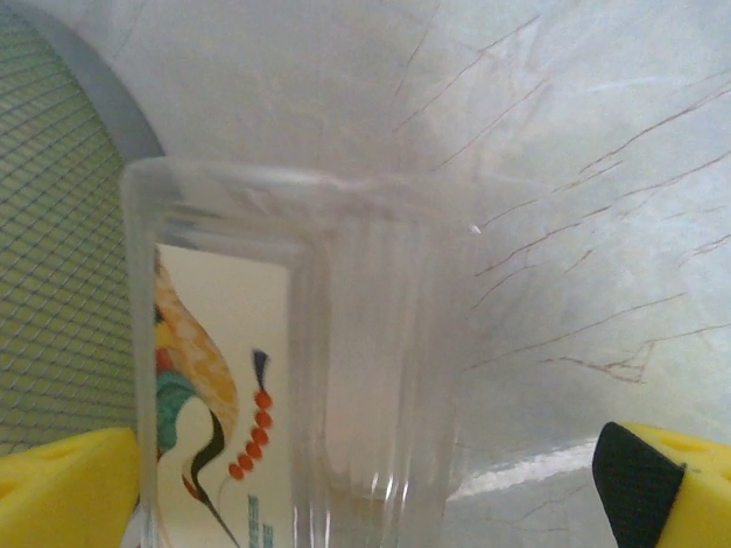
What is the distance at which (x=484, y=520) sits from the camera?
124 mm

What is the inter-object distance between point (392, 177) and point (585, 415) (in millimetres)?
74

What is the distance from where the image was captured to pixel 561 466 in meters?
0.113

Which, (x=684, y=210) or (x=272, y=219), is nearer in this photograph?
(x=684, y=210)

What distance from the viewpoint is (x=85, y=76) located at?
0.131 m

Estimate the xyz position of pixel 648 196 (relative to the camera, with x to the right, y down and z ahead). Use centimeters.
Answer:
(5.9, -1.6, 9.6)

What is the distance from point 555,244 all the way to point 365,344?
56 millimetres

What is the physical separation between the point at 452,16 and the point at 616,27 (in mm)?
34

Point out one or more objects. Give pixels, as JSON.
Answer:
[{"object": "clear bottle", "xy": [309, 393]}]

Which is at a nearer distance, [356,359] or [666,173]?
[666,173]

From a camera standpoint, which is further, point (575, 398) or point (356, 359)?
point (356, 359)

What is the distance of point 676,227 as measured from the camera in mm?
95

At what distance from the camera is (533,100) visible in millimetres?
101

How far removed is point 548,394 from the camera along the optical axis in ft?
0.365

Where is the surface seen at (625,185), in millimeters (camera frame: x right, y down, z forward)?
(55, -19, 97)

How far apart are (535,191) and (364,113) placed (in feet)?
0.151

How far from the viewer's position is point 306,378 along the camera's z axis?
0.137m

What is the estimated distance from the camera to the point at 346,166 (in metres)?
0.120
